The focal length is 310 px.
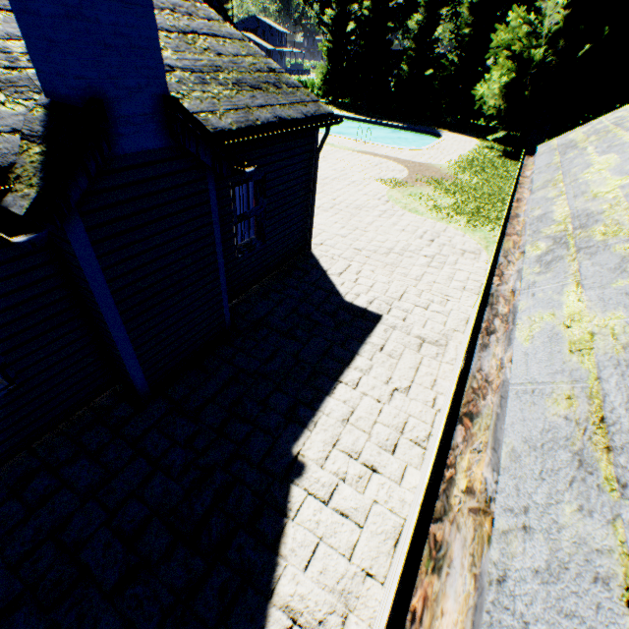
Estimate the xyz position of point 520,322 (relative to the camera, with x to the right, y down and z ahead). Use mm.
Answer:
(1111, 45, 1697)

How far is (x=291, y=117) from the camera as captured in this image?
20.2 feet

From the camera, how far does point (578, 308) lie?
157cm

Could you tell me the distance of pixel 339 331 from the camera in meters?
6.70

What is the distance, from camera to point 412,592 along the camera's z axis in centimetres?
96

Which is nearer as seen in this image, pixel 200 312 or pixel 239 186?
pixel 200 312

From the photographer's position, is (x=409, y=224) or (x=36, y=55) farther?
(x=409, y=224)

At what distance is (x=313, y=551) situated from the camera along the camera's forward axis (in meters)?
3.70

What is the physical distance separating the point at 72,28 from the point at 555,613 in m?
4.48

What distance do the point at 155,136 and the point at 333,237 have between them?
6995 mm

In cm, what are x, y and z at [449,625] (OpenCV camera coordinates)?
(39, 91, 92)

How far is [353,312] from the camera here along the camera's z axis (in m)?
7.26

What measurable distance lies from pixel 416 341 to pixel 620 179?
4339mm

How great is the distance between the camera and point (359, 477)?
441 centimetres

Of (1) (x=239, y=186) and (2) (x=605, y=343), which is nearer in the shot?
(2) (x=605, y=343)

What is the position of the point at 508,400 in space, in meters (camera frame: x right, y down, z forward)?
(0.80, 0.35, 1.30)

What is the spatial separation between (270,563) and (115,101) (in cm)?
519

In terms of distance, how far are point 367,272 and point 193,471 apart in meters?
6.27

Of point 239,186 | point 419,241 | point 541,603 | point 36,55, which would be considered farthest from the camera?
point 419,241

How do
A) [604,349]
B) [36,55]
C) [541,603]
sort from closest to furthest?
[541,603] < [604,349] < [36,55]

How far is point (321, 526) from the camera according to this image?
12.8 ft

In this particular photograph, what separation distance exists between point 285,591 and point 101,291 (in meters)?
3.97

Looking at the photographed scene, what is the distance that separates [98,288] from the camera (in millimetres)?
3693
